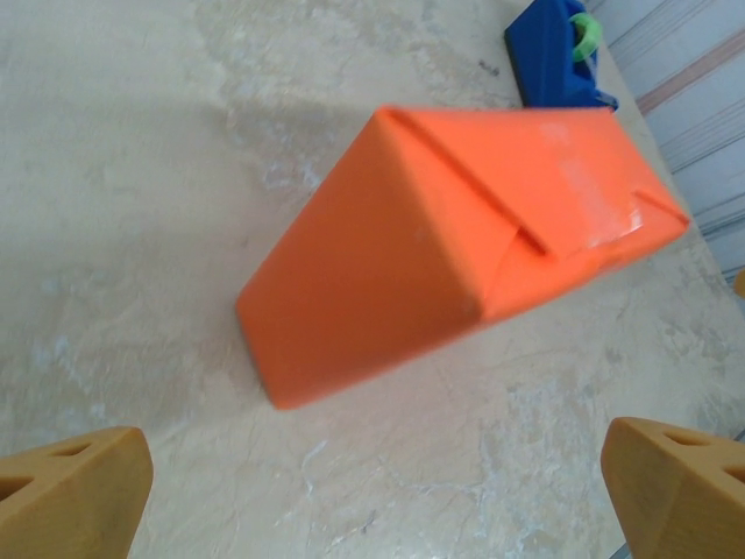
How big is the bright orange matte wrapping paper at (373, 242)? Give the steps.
Actual size ~ 20.0 cm
Edges: (237, 301), (626, 135)
Apparent size = sqrt((626 - 237)**2 + (301 - 135)**2) = 423 px
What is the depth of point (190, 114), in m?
0.270
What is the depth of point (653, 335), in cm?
44.9
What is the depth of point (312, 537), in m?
0.221
